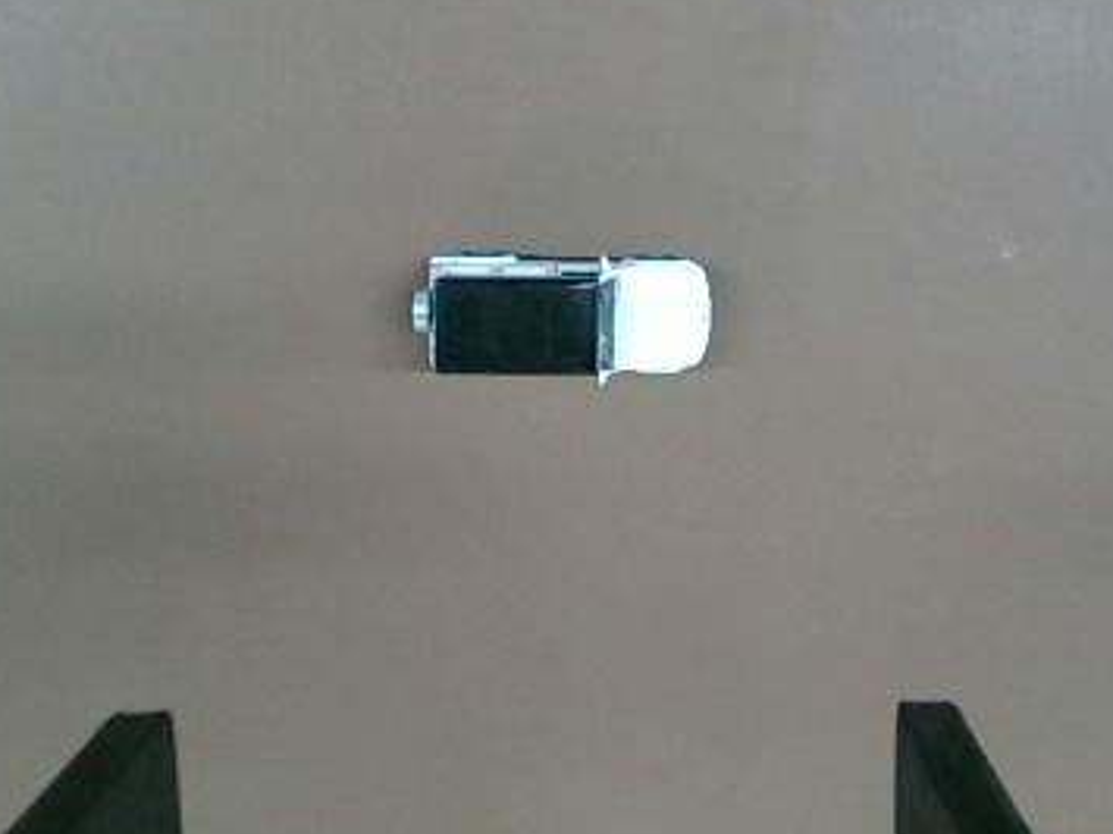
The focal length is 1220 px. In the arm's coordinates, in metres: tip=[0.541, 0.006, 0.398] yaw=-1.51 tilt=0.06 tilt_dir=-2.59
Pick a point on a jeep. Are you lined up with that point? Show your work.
Jeep: at (565, 321)
Spot straight below the gripper: (572, 297)
Gap right in the picture ≈ -0.004 m
Gap up in the picture ≈ -0.010 m
Picture right, in the arm's axes = (cos(yaw), sin(yaw)) = (cos(-1.51), sin(-1.51)) = (0.061, -0.998)
Picture up, in the arm's axes = (-sin(yaw), cos(yaw)) = (0.998, 0.061)
Move = gap right · picture right + gap up · picture up = -0.004 · (0.061, -0.998) + (-0.010) · (0.998, 0.061) = (-0.010, 0.003) m
Target = tip + move = (0.541, 0.006) + (-0.010, 0.003) = (0.531, 0.009) m
Distance to move = √((-0.010)² + 0.003²) = 0.010 m
Lined up (within 0.02 m)? 0.010 < 0.02, so yes
